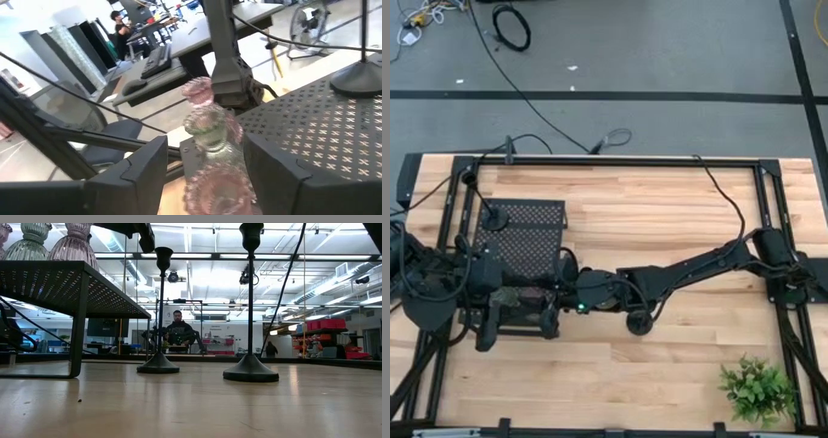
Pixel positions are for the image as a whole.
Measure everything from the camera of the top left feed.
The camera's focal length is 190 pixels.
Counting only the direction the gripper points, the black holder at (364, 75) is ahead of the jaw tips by 13.8 centimetres.
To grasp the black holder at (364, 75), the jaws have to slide right.
